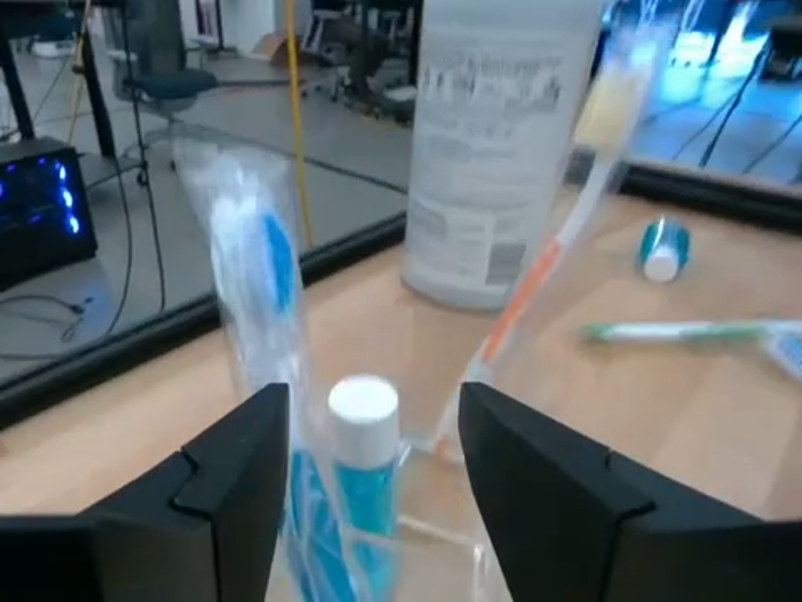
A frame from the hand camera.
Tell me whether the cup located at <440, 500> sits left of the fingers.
No.
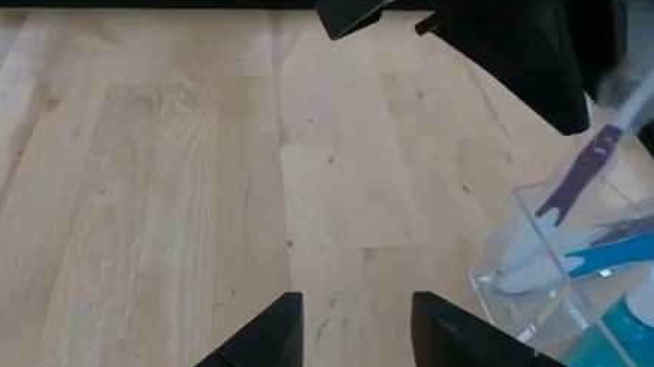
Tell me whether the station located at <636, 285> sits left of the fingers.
No.
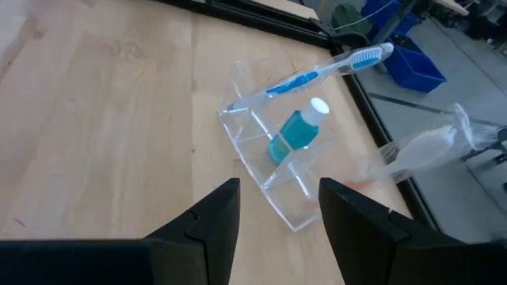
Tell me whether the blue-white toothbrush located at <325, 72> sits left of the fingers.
No.
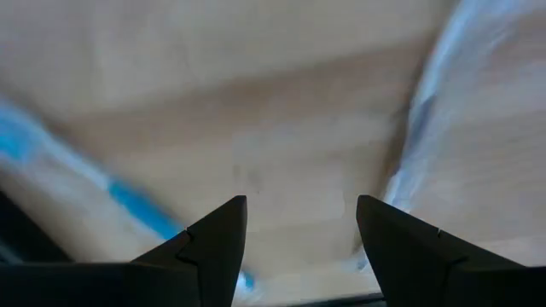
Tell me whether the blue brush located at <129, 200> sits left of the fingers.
Yes.
